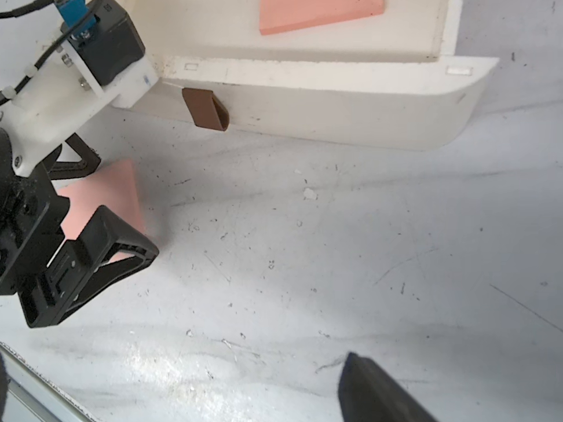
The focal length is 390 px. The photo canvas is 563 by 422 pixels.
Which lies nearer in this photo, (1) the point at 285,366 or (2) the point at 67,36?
(2) the point at 67,36

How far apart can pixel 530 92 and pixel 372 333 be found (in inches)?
5.83

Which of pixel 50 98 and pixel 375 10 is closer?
pixel 50 98

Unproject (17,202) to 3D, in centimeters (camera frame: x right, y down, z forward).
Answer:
(-13.9, -0.2, 17.9)

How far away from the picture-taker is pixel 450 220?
0.245 meters

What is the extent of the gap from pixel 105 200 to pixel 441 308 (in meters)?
0.230

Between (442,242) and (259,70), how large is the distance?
5.14 inches

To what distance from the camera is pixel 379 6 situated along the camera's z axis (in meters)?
0.259

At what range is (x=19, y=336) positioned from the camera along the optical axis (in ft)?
0.944

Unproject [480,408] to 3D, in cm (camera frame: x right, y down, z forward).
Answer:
(8.8, 8.5, 23.0)

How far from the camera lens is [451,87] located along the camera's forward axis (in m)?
0.180

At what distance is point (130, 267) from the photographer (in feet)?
0.757

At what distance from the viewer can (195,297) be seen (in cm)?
26.5

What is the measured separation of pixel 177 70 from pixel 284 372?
175mm

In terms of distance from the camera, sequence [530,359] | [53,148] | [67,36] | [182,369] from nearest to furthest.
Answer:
[67,36]
[53,148]
[530,359]
[182,369]

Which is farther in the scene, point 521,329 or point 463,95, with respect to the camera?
point 521,329

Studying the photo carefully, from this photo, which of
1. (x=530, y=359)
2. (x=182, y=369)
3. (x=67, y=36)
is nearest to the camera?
(x=67, y=36)

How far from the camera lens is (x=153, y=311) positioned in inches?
10.62

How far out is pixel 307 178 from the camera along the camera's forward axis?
264mm

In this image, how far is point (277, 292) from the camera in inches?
10.08

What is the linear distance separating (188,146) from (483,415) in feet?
0.703

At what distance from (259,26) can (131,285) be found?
206 mm

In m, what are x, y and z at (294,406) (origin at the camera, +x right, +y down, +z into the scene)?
(0.003, 0.101, 0.244)
